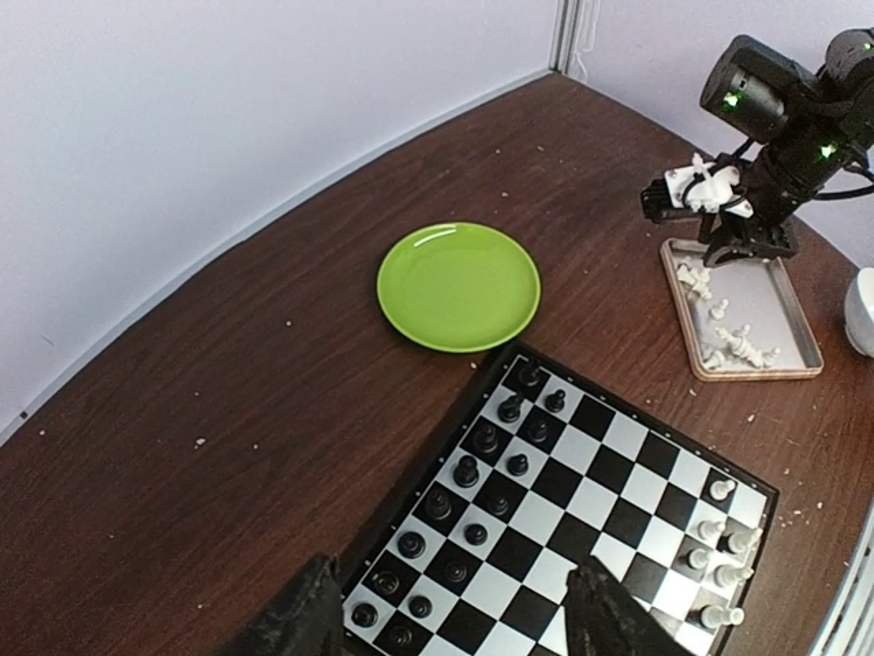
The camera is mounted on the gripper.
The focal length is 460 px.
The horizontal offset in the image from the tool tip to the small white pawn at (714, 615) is twenty centimetres to the right.
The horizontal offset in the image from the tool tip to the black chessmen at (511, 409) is four centimetres to the right.
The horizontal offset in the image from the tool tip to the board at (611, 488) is twelve centimetres to the right.
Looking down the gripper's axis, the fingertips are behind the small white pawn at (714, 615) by nine centimetres.
